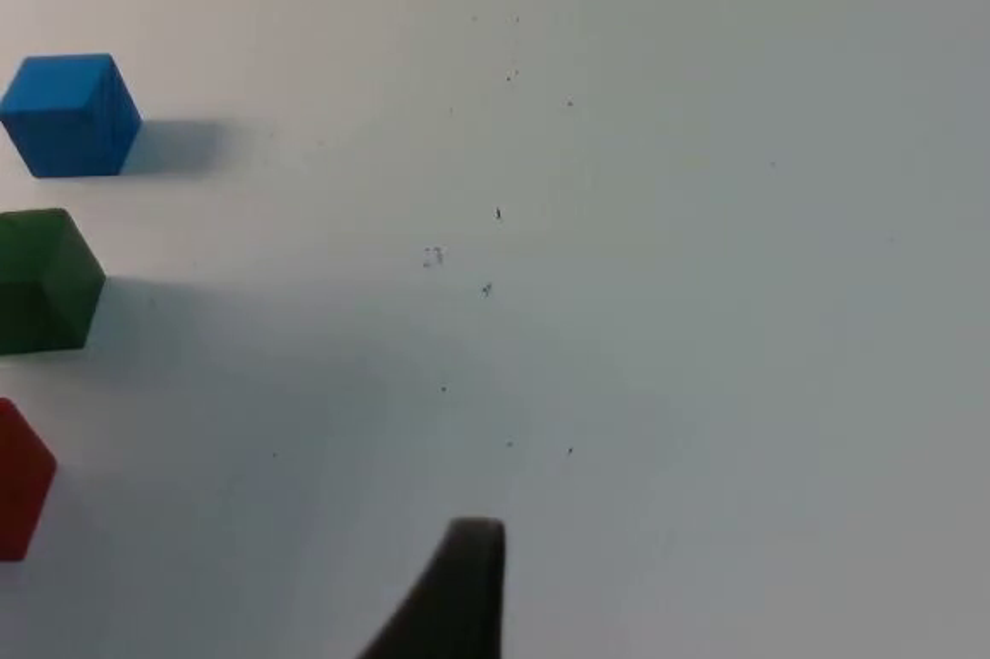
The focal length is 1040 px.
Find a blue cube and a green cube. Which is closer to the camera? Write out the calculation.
Blue cube: at (70, 115), depth ≈ 56.8 cm
Green cube: at (52, 275), depth ≈ 49.0 cm
Depths: 49.0 < 56.8
Closer to the camera: green cube
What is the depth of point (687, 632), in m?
0.403
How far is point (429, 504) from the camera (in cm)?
44.8
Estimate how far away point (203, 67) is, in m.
0.666
